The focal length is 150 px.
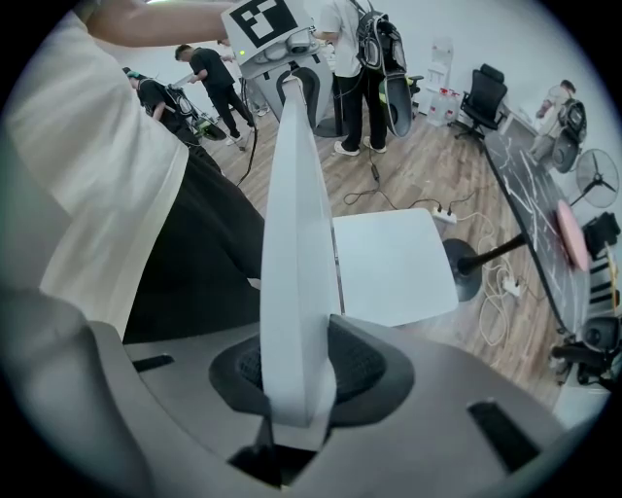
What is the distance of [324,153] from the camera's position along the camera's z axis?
132.7 centimetres

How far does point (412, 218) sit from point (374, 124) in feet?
3.718

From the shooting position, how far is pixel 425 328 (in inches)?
25.78

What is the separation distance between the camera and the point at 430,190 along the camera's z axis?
3.202ft

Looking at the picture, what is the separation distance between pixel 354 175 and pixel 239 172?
1.232 m

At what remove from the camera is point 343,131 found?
1386mm

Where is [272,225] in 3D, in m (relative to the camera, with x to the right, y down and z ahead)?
(-0.021, -0.011, 0.074)

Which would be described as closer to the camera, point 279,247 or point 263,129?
point 279,247

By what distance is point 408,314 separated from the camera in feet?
1.168

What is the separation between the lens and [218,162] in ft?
5.400

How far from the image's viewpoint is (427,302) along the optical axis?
36.3 centimetres

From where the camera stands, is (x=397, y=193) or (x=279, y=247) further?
(x=397, y=193)

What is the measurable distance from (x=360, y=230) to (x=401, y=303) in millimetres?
273

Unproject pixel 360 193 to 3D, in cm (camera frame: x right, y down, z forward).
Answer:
(36.2, -40.9, 107.2)

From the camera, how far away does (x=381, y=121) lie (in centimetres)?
98.3

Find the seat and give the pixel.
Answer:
(395, 262)

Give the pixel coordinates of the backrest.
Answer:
[297,243]

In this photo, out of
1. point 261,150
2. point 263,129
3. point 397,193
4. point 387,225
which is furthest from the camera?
point 263,129

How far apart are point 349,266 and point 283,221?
39.6 centimetres
